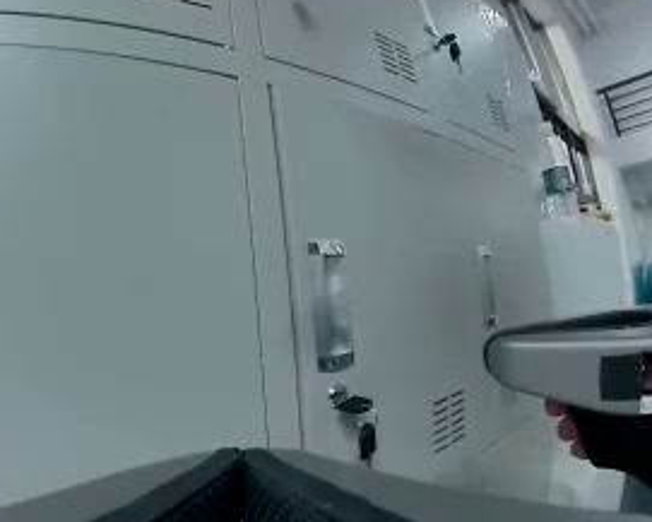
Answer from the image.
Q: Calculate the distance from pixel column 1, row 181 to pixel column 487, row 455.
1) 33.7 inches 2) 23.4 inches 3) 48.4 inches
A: 2) 23.4 inches
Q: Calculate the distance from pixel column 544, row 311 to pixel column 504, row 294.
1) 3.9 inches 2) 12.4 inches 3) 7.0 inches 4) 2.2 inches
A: 3) 7.0 inches
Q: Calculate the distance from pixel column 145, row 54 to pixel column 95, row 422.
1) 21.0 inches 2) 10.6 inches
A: 2) 10.6 inches
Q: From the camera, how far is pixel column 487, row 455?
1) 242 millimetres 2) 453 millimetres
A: 2) 453 millimetres
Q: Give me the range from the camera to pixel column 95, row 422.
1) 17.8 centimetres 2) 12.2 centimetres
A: 1) 17.8 centimetres
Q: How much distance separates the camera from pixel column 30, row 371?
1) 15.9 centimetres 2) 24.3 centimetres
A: 1) 15.9 centimetres
